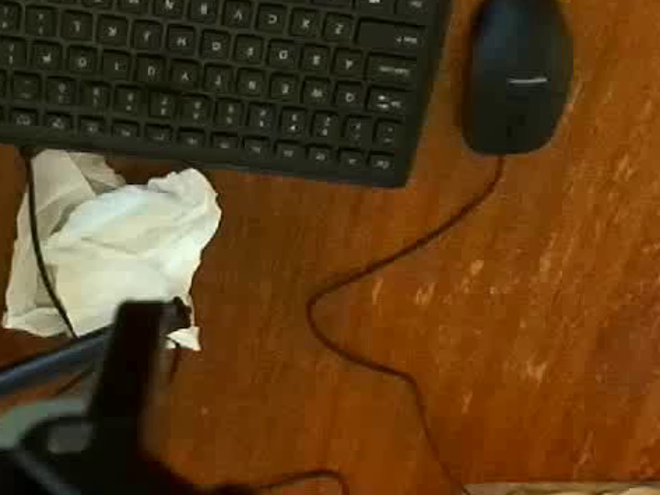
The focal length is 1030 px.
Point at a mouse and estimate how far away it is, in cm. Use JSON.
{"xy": [516, 65], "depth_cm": 58.9}
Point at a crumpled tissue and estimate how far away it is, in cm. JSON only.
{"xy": [125, 244], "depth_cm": 62.4}
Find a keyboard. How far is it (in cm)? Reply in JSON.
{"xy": [10, 9], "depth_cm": 54.4}
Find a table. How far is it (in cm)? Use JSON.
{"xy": [603, 323], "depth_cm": 73.0}
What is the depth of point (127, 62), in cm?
56.5
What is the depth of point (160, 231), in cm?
62.5
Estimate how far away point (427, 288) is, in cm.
69.5
